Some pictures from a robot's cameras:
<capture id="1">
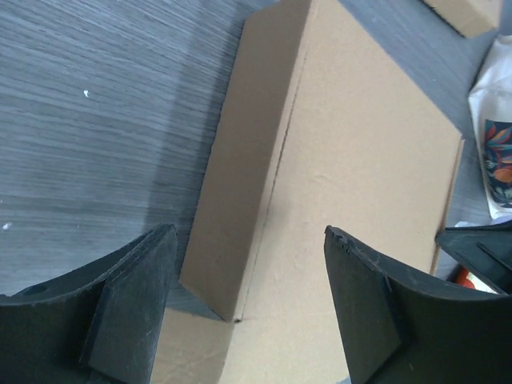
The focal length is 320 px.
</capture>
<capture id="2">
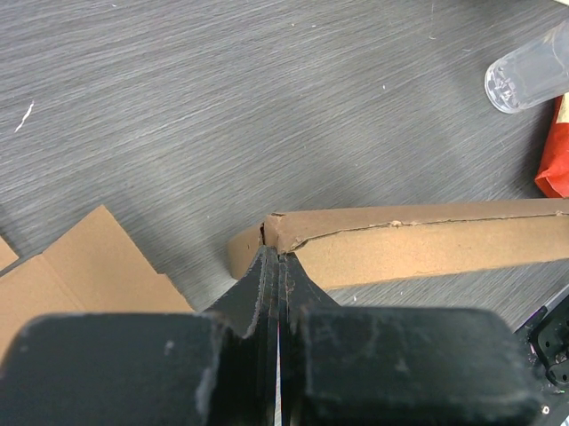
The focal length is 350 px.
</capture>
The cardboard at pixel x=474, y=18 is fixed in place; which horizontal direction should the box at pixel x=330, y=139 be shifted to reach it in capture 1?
right
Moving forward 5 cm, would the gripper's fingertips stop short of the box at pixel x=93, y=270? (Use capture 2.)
no
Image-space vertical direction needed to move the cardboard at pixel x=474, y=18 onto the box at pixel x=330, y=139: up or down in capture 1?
down
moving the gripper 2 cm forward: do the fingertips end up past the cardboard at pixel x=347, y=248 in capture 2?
yes
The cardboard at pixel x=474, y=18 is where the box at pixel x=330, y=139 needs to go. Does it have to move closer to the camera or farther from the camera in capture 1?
farther
